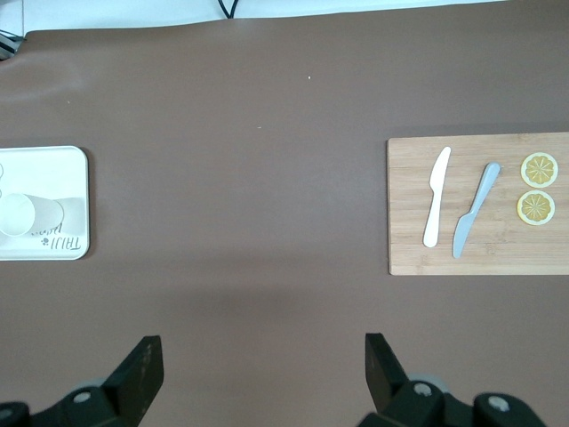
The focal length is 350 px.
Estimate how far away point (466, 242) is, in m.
0.583
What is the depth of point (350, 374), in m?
0.618
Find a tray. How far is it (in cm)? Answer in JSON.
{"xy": [48, 173], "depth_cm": 67.0}
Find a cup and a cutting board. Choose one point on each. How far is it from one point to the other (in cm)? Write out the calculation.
Cup: pixel (27, 213), depth ≈ 59.2 cm
Cutting board: pixel (502, 245), depth ≈ 57.8 cm
Difference across the image ≈ 81.9 cm
Depth difference = 59.2 - 57.8 = 1.4 cm
Total distance = √(difference across the image² + depth difference²) = √(81.9² + 1.4²) = 81.9 cm
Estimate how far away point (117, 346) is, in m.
0.662
